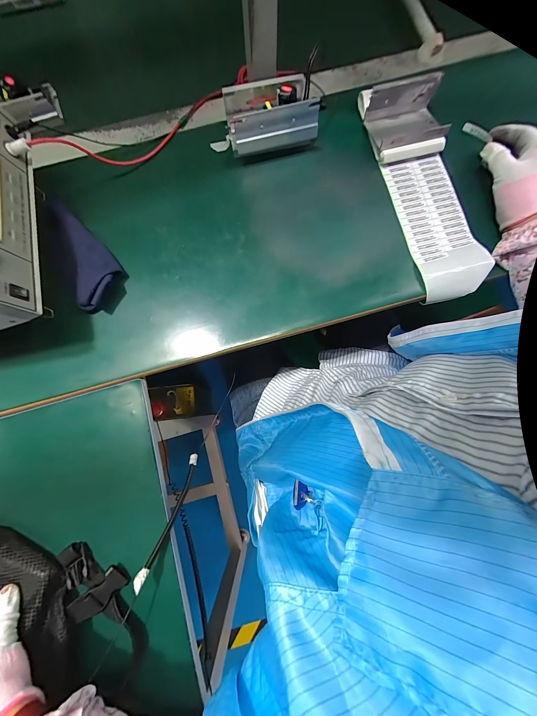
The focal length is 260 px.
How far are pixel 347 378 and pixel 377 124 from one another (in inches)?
16.89

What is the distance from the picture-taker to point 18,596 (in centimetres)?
31.2

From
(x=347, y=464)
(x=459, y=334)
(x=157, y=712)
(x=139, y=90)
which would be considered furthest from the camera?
(x=139, y=90)

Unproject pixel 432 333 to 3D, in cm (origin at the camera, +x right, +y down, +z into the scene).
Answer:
(18.2, -2.7, 29.2)

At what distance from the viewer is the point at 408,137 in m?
0.42

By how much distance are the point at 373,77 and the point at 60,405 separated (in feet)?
2.47

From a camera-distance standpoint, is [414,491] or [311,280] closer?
[414,491]

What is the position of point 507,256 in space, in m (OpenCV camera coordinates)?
(0.354, -0.150, 0.390)

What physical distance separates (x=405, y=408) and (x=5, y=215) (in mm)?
506

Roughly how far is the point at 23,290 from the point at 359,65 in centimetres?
65.5

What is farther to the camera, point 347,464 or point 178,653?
point 178,653

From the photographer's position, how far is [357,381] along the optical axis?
0.39 m

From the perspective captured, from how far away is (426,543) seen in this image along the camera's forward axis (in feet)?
0.39

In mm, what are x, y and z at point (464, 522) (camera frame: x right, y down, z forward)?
(84, 70, 113)

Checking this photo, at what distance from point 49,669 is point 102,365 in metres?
0.36

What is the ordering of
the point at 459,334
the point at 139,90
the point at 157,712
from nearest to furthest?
the point at 459,334 < the point at 157,712 < the point at 139,90

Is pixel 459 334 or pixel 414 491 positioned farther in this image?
pixel 459 334

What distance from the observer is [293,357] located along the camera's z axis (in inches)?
26.93

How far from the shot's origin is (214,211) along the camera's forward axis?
432mm

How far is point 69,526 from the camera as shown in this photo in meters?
0.36

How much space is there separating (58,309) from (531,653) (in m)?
0.55

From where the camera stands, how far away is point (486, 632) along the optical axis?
0.09m

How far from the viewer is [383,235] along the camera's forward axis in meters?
0.41
